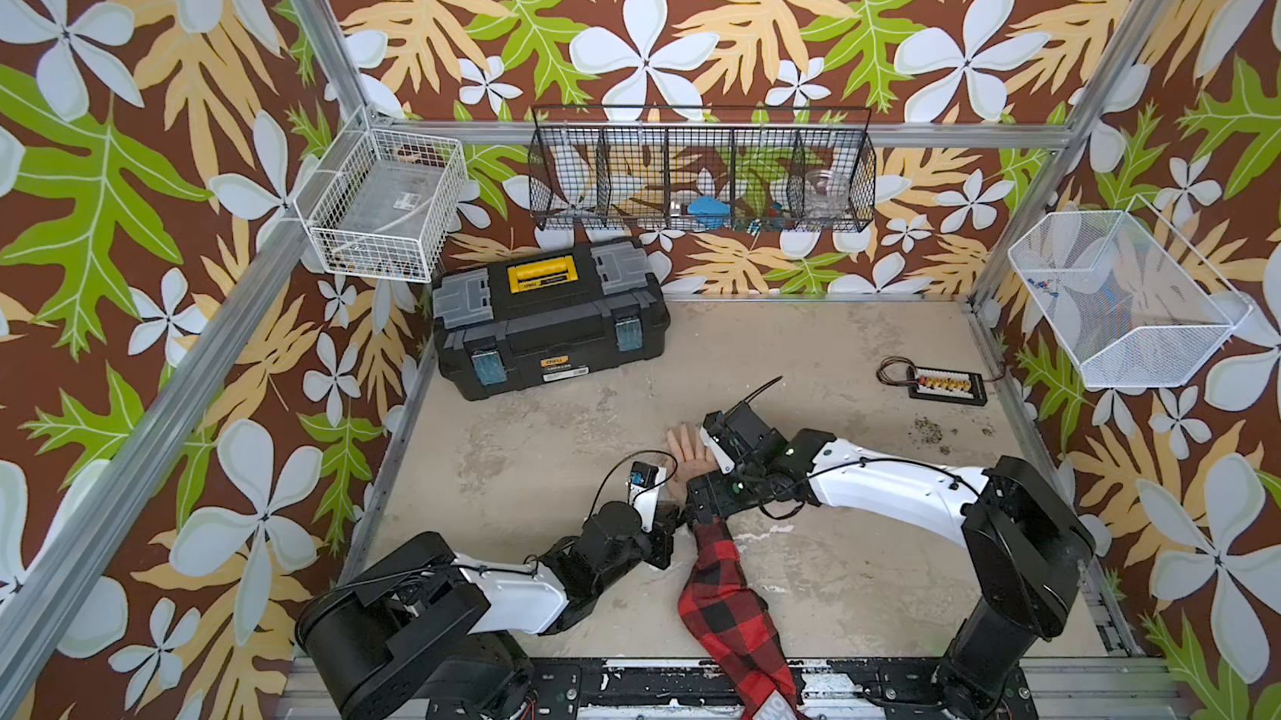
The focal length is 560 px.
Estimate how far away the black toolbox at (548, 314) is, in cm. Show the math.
Edges: (536, 251), (561, 377)
Physical size ≈ 24.4 cm
Size in pixels = sqrt((561 - 536)^2 + (377 - 251)^2) = 128 px
Distance from the camera = focal length * physical size / size in pixels = 560 * 24.4 / 128 = 106.8 cm
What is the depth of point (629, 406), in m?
1.06
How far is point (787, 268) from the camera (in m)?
1.21
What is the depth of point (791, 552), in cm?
88.4
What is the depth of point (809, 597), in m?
0.84
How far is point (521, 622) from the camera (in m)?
0.58
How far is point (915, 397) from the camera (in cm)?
105.8
